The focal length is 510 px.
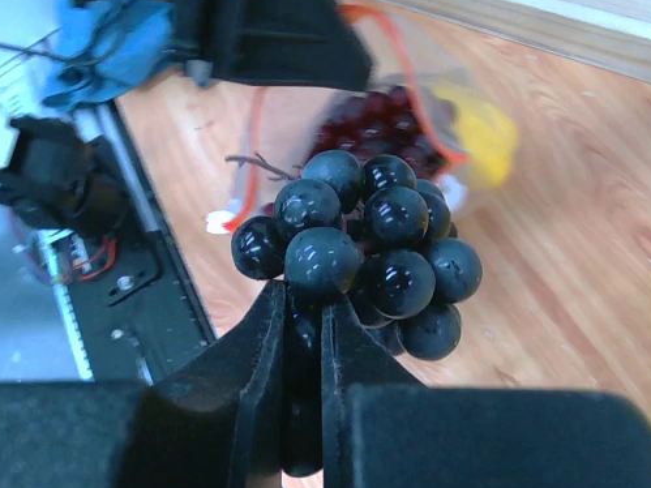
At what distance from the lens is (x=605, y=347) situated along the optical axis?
15.23 inches

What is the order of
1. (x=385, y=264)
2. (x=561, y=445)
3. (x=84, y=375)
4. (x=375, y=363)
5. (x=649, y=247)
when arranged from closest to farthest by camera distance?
(x=561, y=445) < (x=375, y=363) < (x=385, y=264) < (x=649, y=247) < (x=84, y=375)

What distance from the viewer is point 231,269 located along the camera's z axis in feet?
1.622

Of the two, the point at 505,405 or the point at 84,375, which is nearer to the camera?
the point at 505,405

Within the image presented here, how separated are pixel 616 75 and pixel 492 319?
251 mm

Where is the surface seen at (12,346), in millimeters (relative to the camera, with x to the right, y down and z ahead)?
(-329, 108, 536)

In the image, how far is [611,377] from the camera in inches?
14.96

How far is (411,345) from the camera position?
0.519 ft

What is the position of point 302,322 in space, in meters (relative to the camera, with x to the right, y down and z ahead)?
(-0.006, 0.019, 0.124)

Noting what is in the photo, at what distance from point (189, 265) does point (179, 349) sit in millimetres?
82

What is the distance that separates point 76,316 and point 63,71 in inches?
11.56

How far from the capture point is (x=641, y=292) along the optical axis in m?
0.392

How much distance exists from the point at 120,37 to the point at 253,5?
0.433 metres

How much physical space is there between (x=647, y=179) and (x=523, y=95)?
129mm

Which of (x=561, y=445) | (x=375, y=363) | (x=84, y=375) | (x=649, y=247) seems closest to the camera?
(x=561, y=445)

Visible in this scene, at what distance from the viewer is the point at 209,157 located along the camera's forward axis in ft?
1.779

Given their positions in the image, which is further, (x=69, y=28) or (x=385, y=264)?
(x=69, y=28)

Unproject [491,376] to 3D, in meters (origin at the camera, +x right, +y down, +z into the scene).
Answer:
(0.131, 0.105, 0.403)

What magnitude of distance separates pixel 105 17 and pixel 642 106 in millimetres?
567

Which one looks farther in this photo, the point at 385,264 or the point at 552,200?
the point at 552,200

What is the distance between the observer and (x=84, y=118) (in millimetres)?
608

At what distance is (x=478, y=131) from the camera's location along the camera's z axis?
38.5 centimetres

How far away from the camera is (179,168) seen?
0.549m
